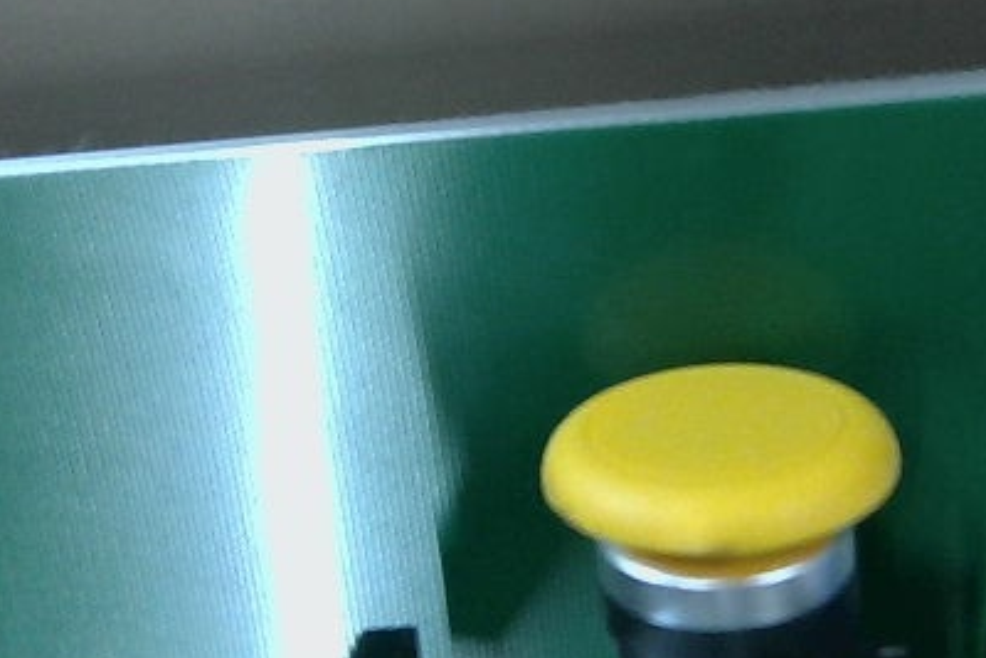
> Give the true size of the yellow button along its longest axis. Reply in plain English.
Judging from the image, the yellow button is about 4.2cm long.
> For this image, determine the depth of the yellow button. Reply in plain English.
The estimated depth of the yellow button from the camera is 13.0cm.
